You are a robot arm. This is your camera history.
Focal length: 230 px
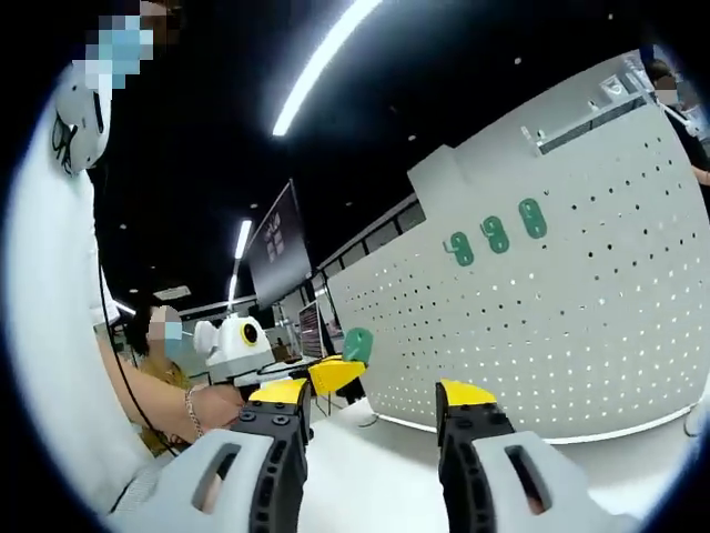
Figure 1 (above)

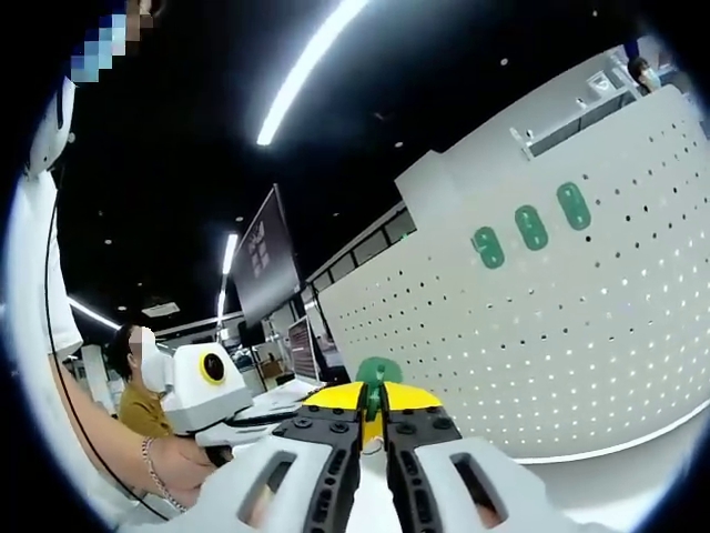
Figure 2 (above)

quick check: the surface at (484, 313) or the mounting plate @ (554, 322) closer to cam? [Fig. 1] mounting plate @ (554, 322)
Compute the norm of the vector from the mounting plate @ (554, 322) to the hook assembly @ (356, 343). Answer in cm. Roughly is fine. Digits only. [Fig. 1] 22
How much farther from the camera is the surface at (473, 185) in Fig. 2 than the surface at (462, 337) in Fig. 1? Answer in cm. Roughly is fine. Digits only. 217
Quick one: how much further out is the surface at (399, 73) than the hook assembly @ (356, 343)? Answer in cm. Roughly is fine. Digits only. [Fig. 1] 135
